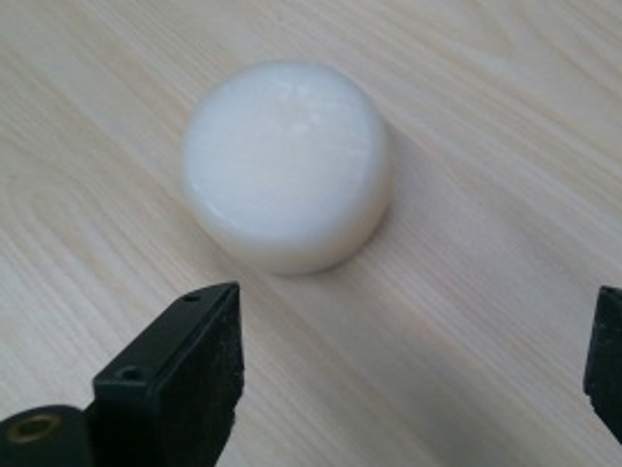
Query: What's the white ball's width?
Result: Maybe 6.1 centimetres.
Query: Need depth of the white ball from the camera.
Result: Maybe 14.9 centimetres.
